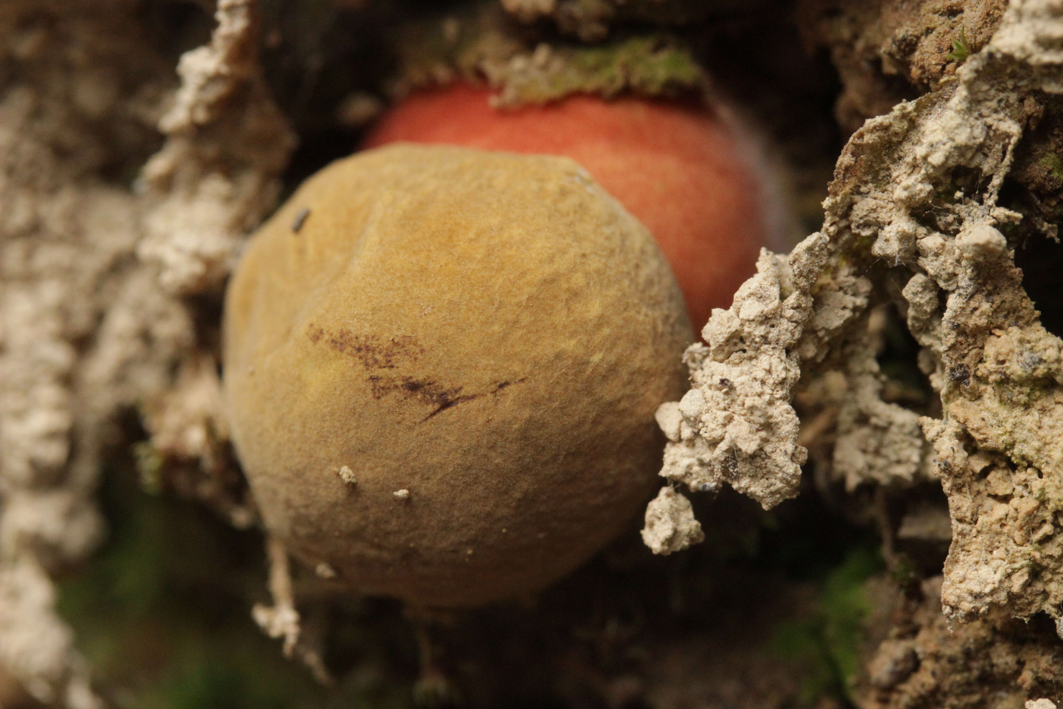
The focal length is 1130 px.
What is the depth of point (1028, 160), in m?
0.089
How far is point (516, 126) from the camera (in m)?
0.109
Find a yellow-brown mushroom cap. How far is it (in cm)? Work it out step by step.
Position in the image: (451, 371)
Opposite edges: (298, 556), (598, 186)
Size in the image = √((598 − 298)² + (556 − 186)²) = 476 px
True size ≈ 3.9 cm
Depth = focal length × true size ÷ size in the image = 1130 × 3.9 ÷ 476 = 9.3 cm
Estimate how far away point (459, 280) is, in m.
0.090
